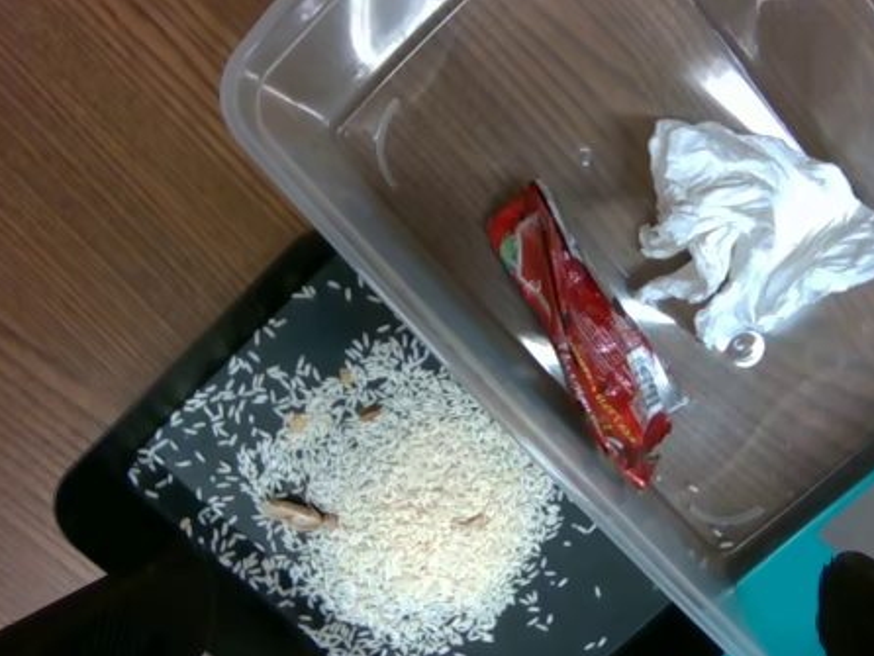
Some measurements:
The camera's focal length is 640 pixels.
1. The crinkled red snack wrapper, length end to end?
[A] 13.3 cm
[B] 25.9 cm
[A] 13.3 cm
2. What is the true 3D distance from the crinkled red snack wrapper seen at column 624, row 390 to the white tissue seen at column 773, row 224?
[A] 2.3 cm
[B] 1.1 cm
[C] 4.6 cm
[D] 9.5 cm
[D] 9.5 cm
